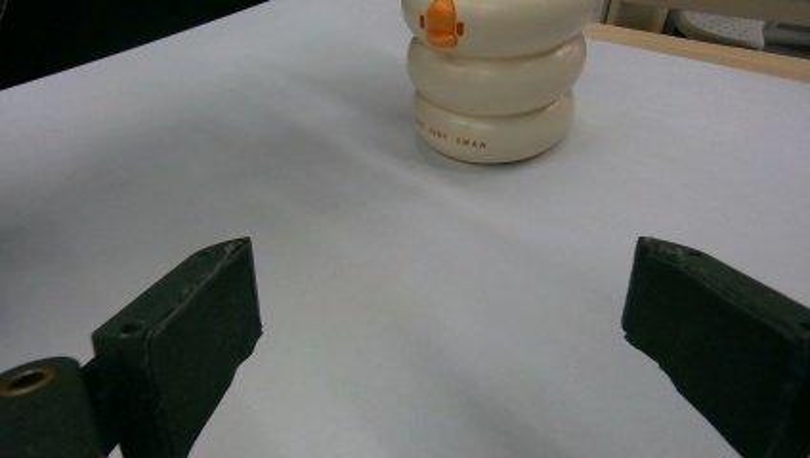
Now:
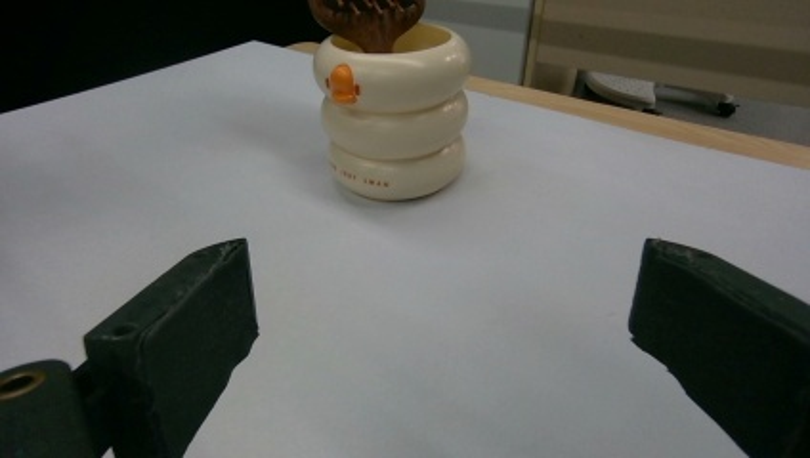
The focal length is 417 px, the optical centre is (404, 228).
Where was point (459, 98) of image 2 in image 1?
[577, 41]
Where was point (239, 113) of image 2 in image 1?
[308, 61]
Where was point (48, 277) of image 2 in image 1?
[125, 238]
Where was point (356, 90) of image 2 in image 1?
[458, 29]
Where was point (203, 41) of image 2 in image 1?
out of view
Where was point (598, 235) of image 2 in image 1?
[746, 215]
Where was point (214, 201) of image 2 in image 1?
[287, 159]
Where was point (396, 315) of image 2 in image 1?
[498, 303]
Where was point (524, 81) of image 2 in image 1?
[606, 23]
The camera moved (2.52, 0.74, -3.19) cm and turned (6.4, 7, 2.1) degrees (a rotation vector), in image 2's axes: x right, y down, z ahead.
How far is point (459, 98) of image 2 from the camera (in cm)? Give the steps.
Same point in image 1: (577, 41)
Lens distortion: small
Corrected for the turn = (577, 41) rotated by (-6.4, -7, -2.1) degrees = (509, 96)
Parallax in x = 509 - 459 = 50 px
Pixels from centre = 509 - 404 = 105 px
Depth = (focal length * move right - pixels from centre * move ahead) / parallax = (417 * 2.52 - 105 * (-3.19)) / 50 = (1050.84 - (-334.95)) / 50 = 1385.79 / 50 = 27.7 cm
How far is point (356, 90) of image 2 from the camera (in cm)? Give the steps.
Same point in image 1: (458, 29)
Lens distortion: small
Corrected for the turn = (458, 29) rotated by (-6.4, -7, -2.1) degrees = (399, 84)
Parallax in x = 399 - 356 = 43 px
Pixels from centre = 399 - 404 = -5 px
Depth = (focal length * move right - pixels from centre * move ahead) / parallax = (417 * 2.52 - (-5) * (-3.19)) / 43 = (1050.84 - 15.95) / 43 = 1034.89 / 43 = 24.1 cm
